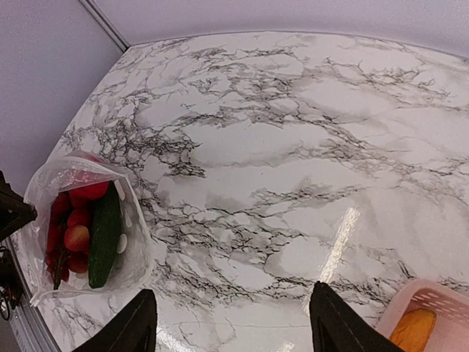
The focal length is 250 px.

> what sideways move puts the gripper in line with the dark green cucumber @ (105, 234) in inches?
6.7 inches left
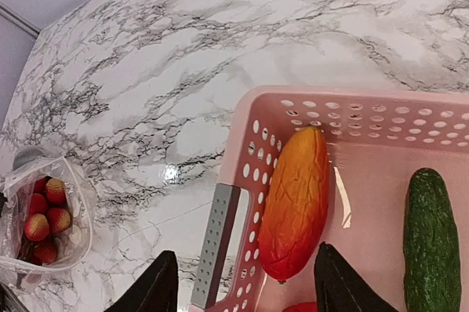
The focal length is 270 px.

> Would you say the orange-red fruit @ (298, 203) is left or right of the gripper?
right
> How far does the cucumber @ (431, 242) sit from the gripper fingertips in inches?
5.1 inches
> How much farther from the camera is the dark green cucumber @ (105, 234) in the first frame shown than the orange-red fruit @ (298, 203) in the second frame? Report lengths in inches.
5.8 inches
